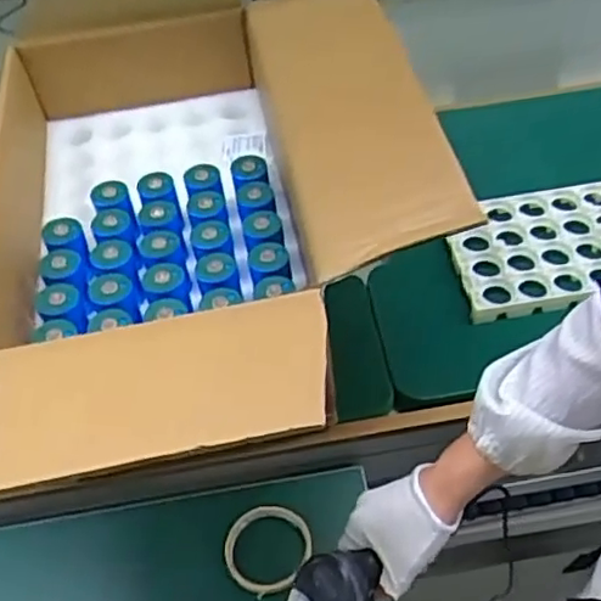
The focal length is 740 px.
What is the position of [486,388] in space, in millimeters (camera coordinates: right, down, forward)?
(154, 73, 606)

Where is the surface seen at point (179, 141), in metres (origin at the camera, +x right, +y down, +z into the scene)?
(-0.158, -0.207, 0.983)

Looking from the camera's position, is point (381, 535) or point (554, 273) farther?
point (554, 273)

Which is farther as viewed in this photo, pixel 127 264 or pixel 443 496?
pixel 127 264

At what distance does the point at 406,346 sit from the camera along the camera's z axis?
90.8 centimetres

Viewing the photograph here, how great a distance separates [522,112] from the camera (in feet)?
3.625

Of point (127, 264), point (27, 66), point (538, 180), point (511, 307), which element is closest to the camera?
point (127, 264)

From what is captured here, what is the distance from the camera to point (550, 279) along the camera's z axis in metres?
0.866

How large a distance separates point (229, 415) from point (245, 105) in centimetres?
50.2

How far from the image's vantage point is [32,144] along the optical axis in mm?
1046

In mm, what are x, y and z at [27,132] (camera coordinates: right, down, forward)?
(-370, -228, 1028)

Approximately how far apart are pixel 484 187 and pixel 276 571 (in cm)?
62.3

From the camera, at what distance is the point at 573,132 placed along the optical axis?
1.102m

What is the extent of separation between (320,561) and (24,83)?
0.710 meters

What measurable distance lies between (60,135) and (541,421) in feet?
2.358

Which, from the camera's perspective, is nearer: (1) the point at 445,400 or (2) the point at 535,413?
(2) the point at 535,413

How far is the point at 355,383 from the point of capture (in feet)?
2.601

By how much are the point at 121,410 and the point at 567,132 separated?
80.1cm

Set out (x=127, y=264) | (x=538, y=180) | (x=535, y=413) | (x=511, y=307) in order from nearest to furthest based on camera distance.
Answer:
(x=535, y=413) < (x=127, y=264) < (x=511, y=307) < (x=538, y=180)

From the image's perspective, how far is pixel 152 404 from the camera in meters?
0.626

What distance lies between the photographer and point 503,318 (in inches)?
33.61

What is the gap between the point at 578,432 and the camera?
563mm

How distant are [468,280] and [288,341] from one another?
1.058 feet
